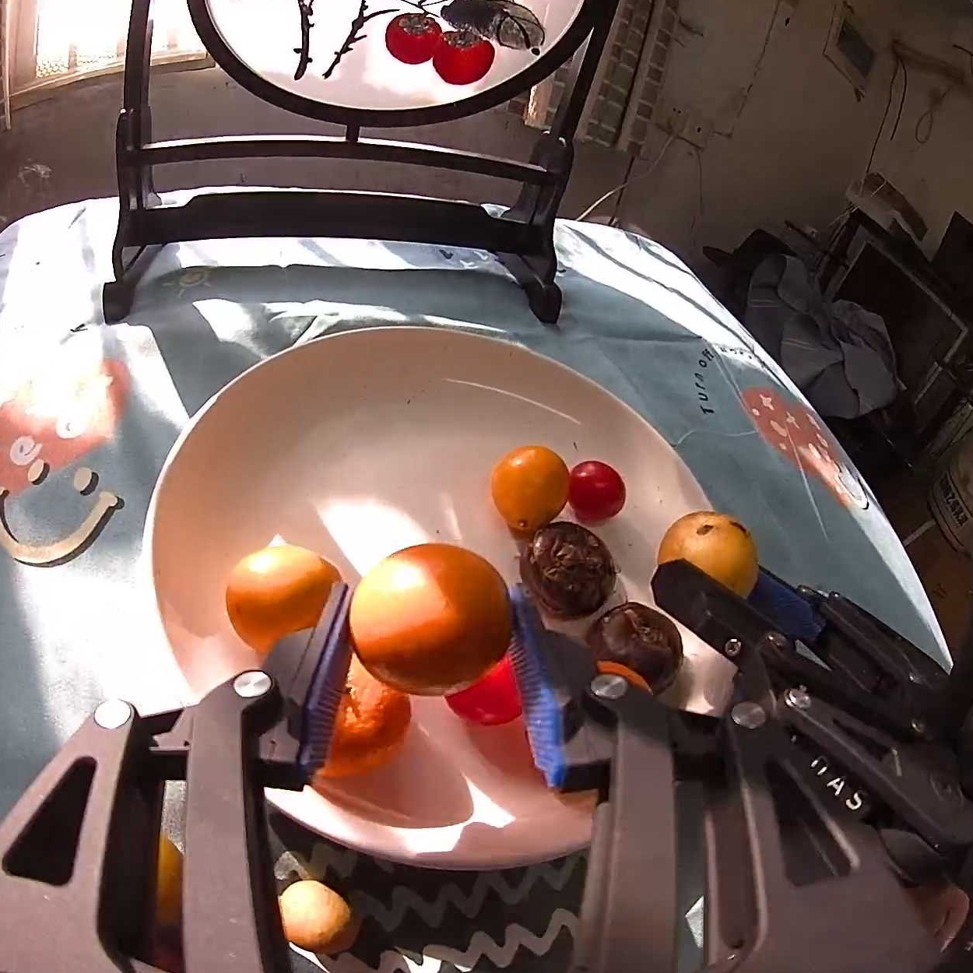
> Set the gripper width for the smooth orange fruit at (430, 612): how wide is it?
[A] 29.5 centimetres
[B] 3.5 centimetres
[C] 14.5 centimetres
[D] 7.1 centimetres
B
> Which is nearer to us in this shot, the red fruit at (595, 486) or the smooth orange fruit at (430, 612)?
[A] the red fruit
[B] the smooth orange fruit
B
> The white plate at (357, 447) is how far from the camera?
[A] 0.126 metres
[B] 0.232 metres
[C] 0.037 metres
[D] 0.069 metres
B
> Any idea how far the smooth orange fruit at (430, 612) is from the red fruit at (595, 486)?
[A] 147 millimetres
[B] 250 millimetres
A
